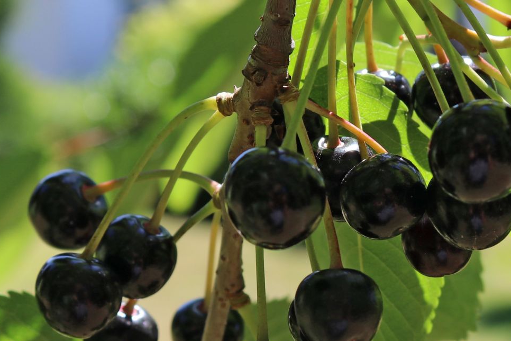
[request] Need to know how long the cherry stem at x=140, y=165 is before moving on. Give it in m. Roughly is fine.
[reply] 0.04m
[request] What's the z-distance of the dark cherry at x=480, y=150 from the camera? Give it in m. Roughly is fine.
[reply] 0.21m
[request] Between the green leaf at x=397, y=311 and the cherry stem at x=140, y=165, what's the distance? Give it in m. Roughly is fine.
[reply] 0.06m
